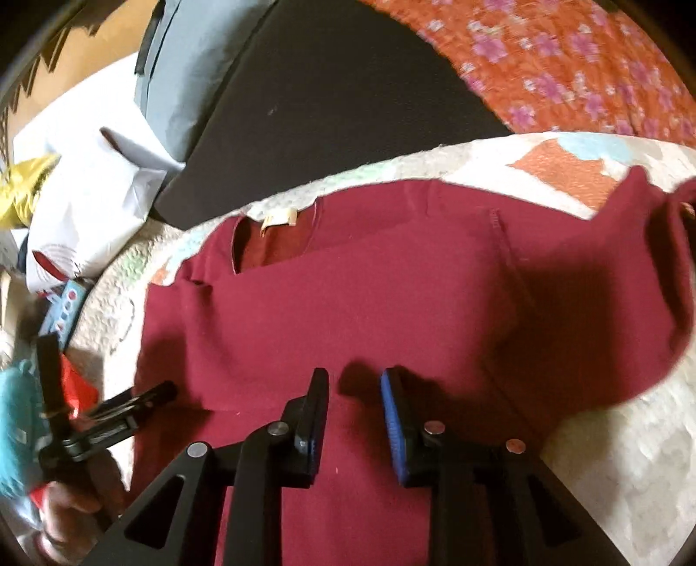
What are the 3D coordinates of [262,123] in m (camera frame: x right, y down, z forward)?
(-0.107, -0.229, 0.264)

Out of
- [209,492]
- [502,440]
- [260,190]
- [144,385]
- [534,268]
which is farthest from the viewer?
[260,190]

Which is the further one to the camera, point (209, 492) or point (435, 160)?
point (435, 160)

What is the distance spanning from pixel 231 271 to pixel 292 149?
172 mm

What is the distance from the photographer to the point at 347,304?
0.16 meters

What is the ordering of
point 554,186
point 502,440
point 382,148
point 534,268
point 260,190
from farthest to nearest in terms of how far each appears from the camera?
1. point 260,190
2. point 382,148
3. point 554,186
4. point 534,268
5. point 502,440

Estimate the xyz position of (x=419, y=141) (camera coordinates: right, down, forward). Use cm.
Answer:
(7.6, -18.0, 24.3)

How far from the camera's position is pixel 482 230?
5.19 inches

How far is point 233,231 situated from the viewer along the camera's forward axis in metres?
0.26

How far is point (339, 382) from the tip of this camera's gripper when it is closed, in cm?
1.6

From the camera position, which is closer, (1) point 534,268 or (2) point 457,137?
(1) point 534,268

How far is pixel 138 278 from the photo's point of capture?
464mm

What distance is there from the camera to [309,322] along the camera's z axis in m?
0.17

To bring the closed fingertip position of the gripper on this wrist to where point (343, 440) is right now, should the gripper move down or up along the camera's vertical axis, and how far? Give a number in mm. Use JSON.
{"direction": "down", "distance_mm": 30}

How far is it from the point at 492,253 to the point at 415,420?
0.309 ft

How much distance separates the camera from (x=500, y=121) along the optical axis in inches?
7.74

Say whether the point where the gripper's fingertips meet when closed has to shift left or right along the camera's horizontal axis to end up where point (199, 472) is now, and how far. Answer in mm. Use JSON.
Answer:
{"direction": "left", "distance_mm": 42}

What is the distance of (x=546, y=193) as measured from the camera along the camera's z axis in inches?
5.69

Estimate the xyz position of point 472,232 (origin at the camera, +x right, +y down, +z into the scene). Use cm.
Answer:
(6.9, -4.2, 13.5)

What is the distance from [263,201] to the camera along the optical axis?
341 millimetres

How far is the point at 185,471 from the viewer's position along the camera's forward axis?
5.5 centimetres

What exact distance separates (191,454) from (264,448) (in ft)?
0.08

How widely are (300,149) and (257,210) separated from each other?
0.10 m

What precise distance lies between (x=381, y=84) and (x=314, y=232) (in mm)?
173

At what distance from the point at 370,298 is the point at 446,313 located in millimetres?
47

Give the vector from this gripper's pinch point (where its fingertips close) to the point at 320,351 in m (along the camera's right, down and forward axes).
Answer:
(-0.018, -0.011, 0.030)

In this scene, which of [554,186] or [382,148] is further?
[382,148]
